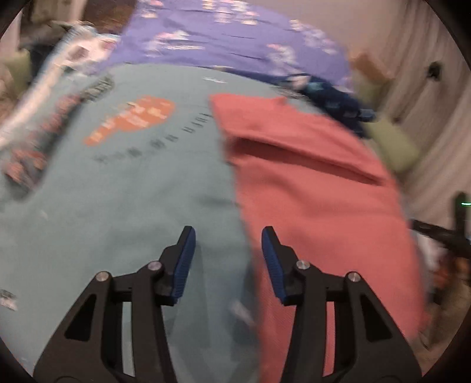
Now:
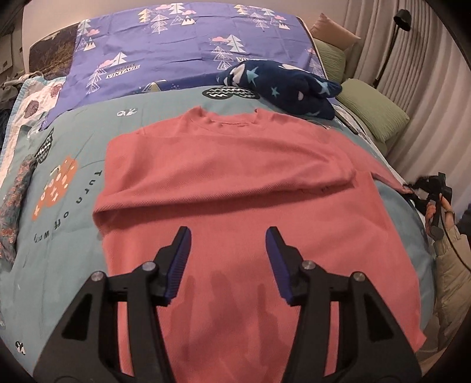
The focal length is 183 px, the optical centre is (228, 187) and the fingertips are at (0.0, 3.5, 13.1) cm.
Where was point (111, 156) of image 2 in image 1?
[222, 106]
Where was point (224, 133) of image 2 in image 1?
[306, 123]
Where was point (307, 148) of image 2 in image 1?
[356, 151]
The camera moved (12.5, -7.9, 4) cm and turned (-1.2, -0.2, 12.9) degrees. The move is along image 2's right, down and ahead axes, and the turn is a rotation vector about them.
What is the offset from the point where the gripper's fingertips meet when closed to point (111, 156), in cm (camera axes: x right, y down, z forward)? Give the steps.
Match in image 1: (222, 106)
Lens distortion: too large to triangulate
Depth by eye: about 20.9 cm
Right of the camera: about -15.9 cm
Down from the camera: about -4.2 cm
Offset = (right, down, depth) - fingertips = (-15.9, -4.2, 20.9) - (0.0, 3.5, 13.1) = (-15.9, -7.7, 7.8) cm
Is that point where the fingertips would close? no
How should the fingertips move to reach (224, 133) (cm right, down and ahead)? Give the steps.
Match in image 1: (306, 123)
Lens distortion: too large to triangulate
Depth by eye: about 26.8 cm
Right of the camera: about -0.6 cm
Down from the camera: about -8.1 cm
Offset = (right, down, depth) - fingertips = (-0.6, -8.1, 26.8) - (0.0, 3.5, 13.1) = (-0.6, -11.6, 13.7) cm
Is that point where the fingertips would close? no
